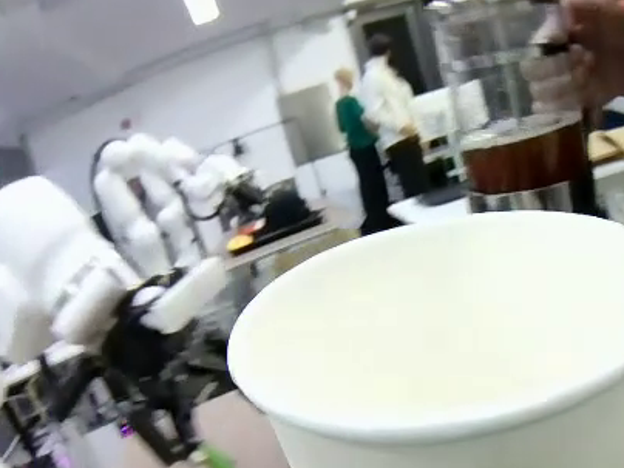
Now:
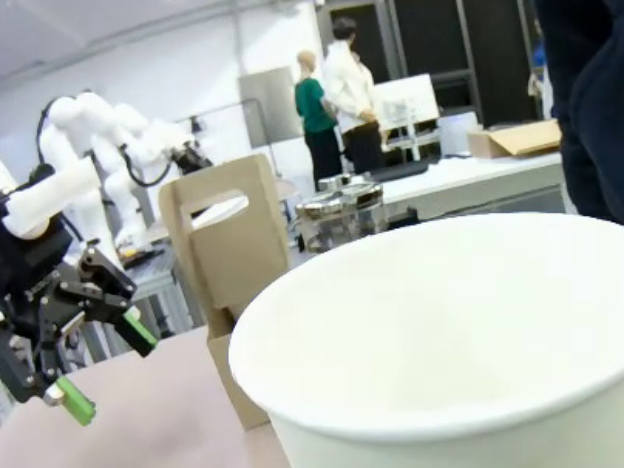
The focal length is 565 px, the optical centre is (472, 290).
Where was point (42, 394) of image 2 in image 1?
[186, 458]
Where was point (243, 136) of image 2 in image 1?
[286, 156]
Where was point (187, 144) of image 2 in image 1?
[242, 177]
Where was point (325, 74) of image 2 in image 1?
[363, 92]
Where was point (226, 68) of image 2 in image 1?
[263, 89]
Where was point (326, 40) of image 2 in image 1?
[362, 56]
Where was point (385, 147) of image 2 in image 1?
[427, 158]
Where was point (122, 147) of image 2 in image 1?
[176, 183]
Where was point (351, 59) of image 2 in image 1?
[389, 74]
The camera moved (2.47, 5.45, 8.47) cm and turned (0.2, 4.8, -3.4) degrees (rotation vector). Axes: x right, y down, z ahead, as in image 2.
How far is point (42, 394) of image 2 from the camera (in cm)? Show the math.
Match in image 1: (186, 458)
Lens distortion: too large to triangulate
Estimated depth ≈ 31.7 cm
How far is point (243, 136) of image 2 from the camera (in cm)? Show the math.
Match in image 1: (286, 156)
Lens distortion: too large to triangulate
Estimated depth ≈ 563.4 cm
